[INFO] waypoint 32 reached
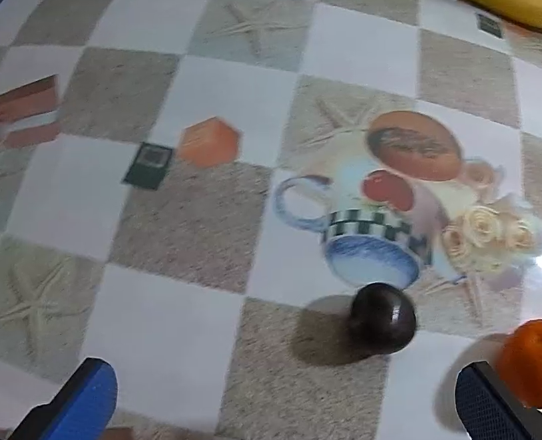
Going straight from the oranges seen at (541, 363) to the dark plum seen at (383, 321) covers 7 centimetres.
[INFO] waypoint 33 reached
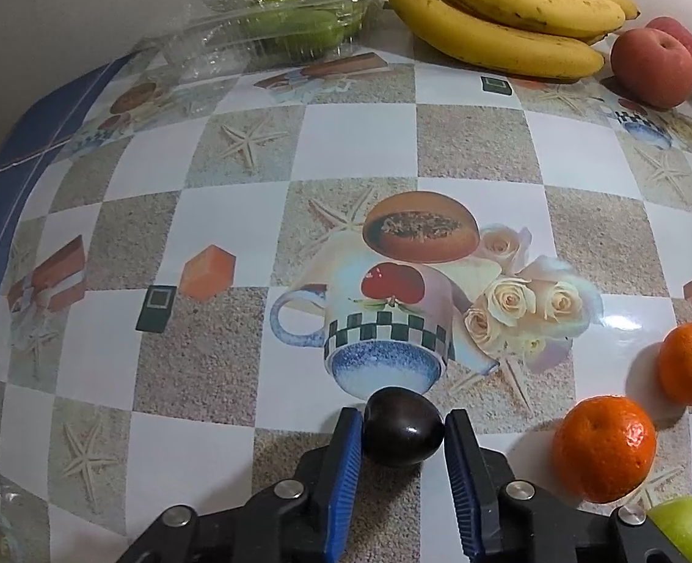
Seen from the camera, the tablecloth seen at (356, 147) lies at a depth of 20 centimetres.
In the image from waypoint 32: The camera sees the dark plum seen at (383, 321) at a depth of 15 centimetres.
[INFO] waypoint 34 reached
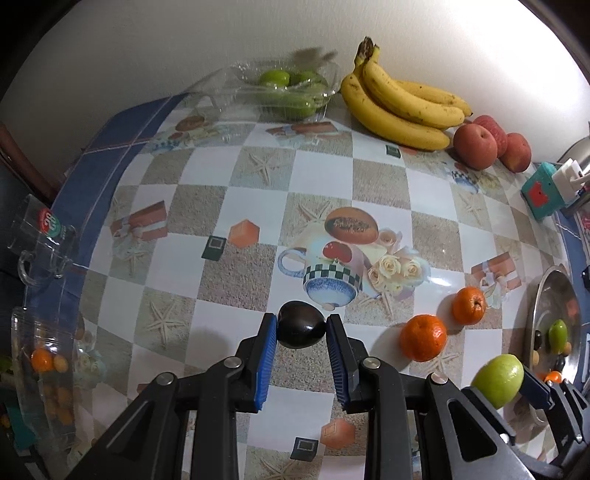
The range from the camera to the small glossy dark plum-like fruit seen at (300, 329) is 12 centimetres.
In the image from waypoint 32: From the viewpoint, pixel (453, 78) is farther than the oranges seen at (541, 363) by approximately 9 centimetres.
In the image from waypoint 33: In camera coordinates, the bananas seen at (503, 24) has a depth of 20 centimetres.
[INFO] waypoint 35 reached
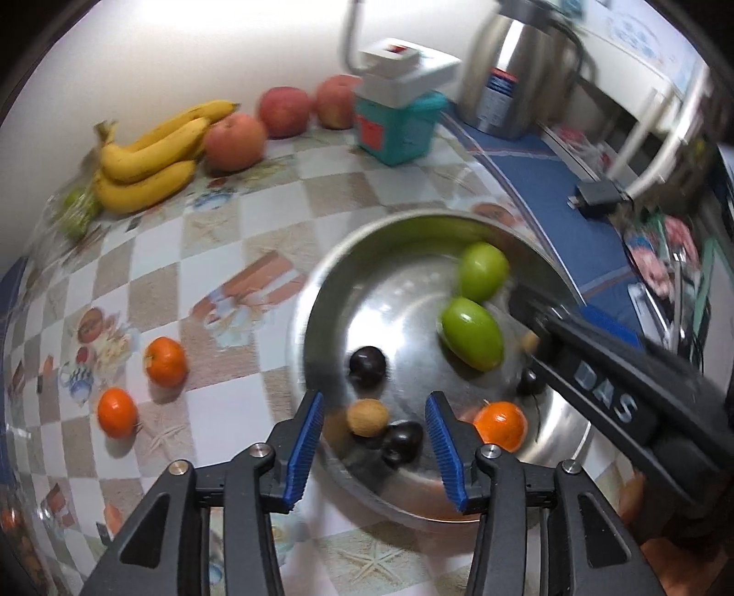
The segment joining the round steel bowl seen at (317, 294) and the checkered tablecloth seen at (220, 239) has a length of 13 centimetres.
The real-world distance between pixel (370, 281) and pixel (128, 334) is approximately 23 centimetres.
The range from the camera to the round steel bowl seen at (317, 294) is 18 centimetres.
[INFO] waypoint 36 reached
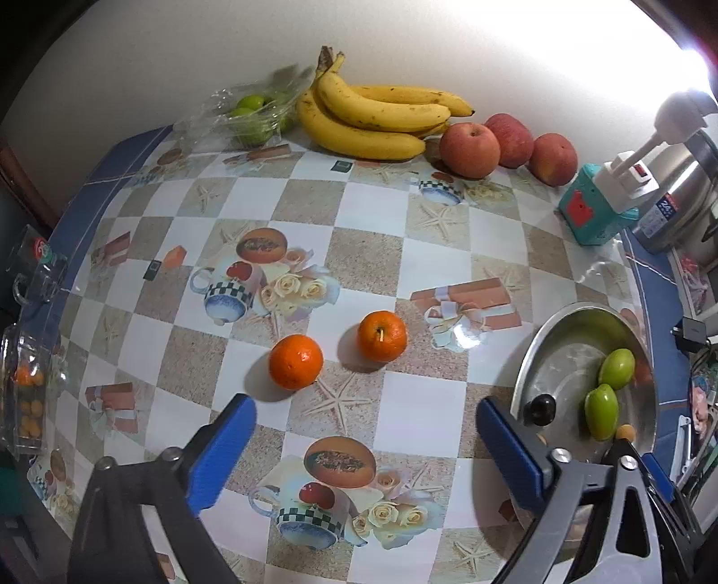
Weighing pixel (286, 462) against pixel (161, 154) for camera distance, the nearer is pixel (286, 462).
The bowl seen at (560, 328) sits 20 centimetres from the camera.
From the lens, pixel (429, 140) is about 31 centimetres away.
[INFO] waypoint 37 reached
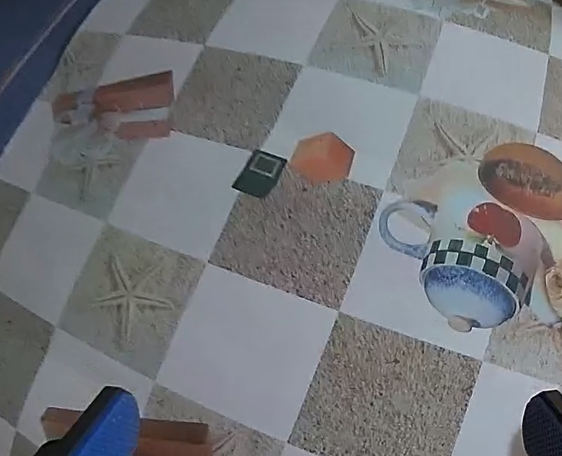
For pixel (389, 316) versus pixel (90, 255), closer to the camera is pixel (389, 316).
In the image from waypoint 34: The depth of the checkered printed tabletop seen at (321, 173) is 24 centimetres.
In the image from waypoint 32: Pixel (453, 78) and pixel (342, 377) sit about 18 centimetres from each other.
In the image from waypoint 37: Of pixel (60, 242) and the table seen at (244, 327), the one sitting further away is pixel (60, 242).
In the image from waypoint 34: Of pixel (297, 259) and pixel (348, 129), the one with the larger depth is pixel (348, 129).
